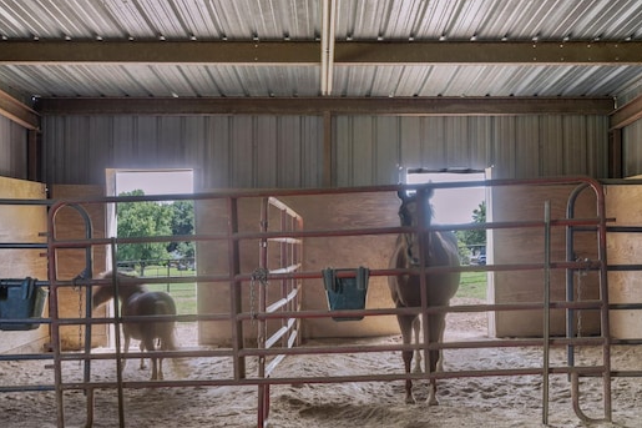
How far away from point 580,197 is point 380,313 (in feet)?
20.2

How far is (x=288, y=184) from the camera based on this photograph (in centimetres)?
826

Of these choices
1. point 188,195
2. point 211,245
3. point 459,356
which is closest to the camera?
point 188,195

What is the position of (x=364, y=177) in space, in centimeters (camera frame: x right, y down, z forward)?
(72, -60, 828)

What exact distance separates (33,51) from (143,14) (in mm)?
1668

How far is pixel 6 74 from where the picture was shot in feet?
23.0

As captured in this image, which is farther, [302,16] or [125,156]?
[125,156]

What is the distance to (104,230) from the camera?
309 inches

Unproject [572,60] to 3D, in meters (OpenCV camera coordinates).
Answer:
(3.09, -1.88, 6.08)

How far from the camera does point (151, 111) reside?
324 inches

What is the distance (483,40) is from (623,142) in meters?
3.63

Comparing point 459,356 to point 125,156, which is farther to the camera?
point 125,156

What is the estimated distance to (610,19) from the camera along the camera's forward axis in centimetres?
550

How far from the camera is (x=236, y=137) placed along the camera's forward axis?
8.30 meters

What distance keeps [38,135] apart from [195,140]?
96.6 inches

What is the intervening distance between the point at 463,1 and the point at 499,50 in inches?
48.6

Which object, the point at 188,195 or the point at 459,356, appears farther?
the point at 459,356

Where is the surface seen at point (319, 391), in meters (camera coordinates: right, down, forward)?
(-0.01, 1.59, 4.48)

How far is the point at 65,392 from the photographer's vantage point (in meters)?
4.84

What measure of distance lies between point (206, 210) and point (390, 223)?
2893mm

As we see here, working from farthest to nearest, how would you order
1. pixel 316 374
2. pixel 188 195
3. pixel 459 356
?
pixel 459 356 → pixel 316 374 → pixel 188 195

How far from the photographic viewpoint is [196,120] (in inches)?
328

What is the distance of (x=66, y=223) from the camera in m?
7.84
